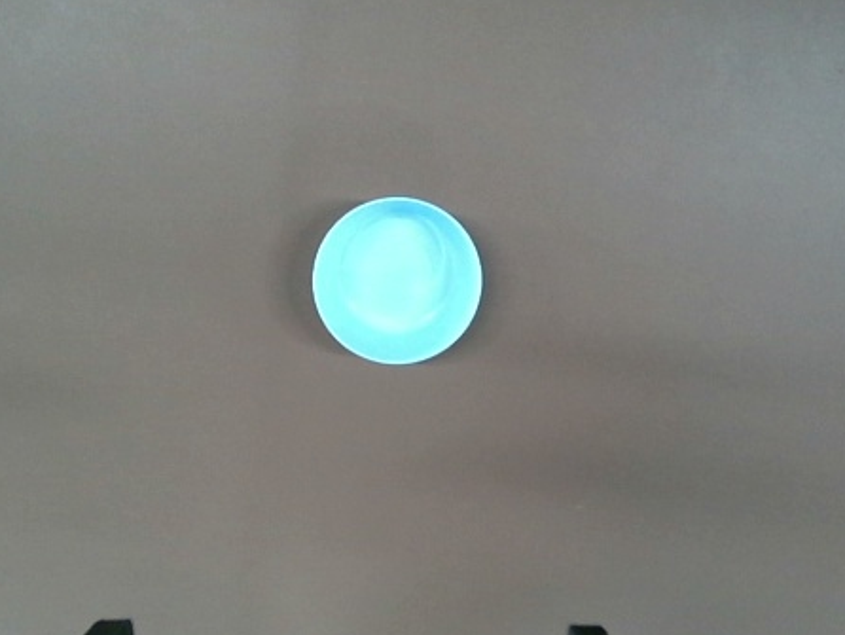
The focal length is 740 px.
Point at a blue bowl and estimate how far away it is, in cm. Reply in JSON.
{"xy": [396, 281], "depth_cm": 55.9}
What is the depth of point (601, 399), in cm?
59.6
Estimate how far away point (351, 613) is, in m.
0.648
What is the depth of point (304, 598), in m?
0.641
